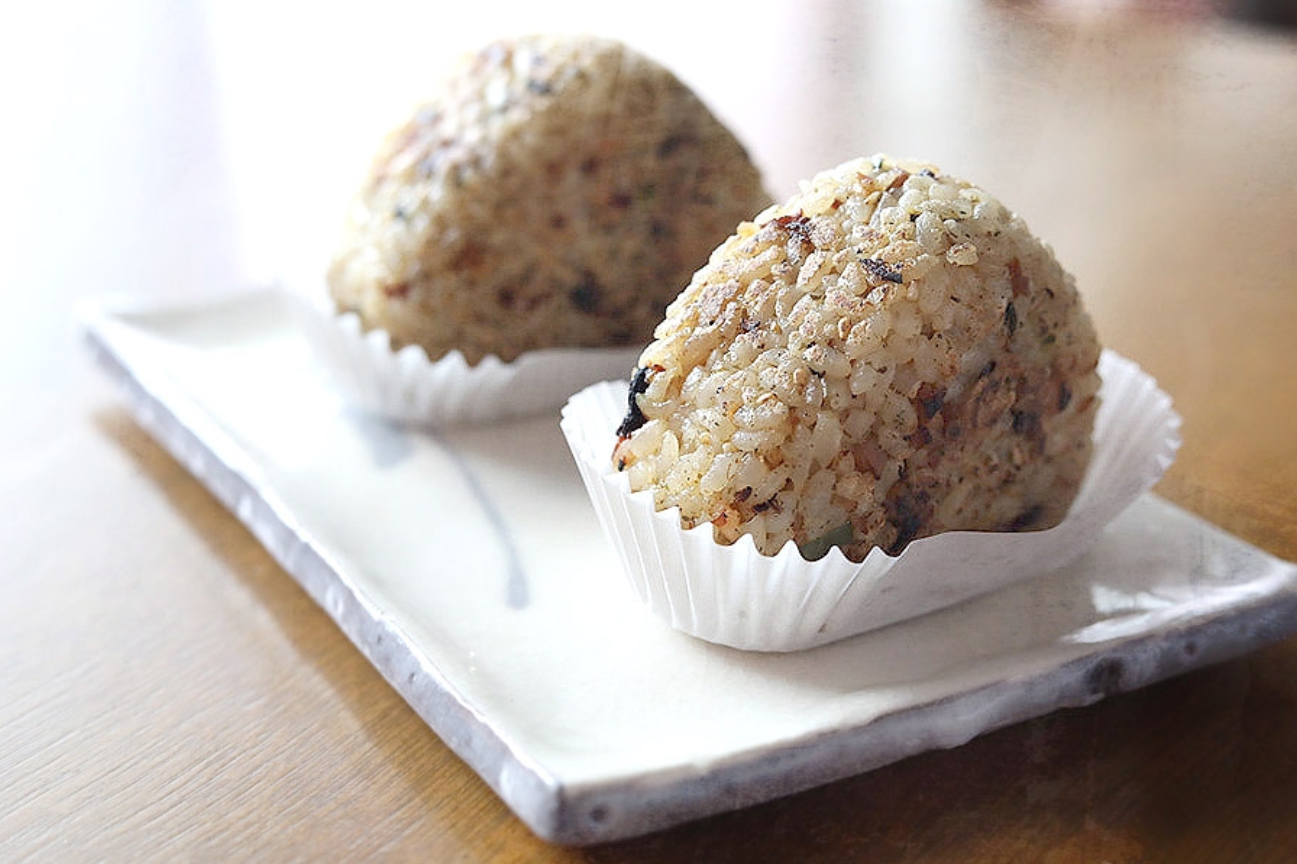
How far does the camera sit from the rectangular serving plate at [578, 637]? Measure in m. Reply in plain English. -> The rectangular serving plate at [578, 637] is at a depth of 0.369 meters.
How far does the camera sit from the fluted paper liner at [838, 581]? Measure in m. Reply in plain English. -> The fluted paper liner at [838, 581] is at a depth of 0.350 meters.
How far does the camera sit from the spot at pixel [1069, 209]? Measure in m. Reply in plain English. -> The spot at pixel [1069, 209] is at a depth of 0.393 meters.
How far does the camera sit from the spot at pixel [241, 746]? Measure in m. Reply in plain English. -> The spot at pixel [241, 746] is at a depth of 0.355 meters.
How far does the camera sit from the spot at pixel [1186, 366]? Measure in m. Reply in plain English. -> The spot at pixel [1186, 366] is at a depth of 0.400 meters.
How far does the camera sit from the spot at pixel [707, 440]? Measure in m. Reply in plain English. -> The spot at pixel [707, 440] is at a depth of 0.352 meters.
